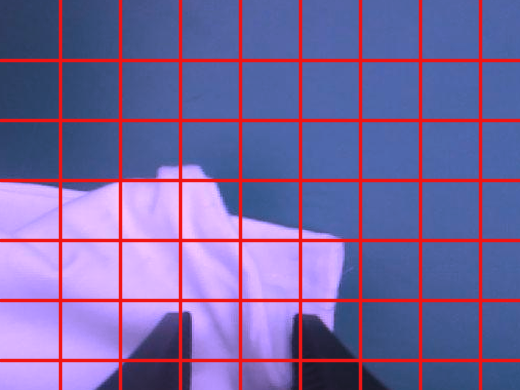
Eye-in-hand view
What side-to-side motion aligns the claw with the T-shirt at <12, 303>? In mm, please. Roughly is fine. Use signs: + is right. -56
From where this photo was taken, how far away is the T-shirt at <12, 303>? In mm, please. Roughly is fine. 125
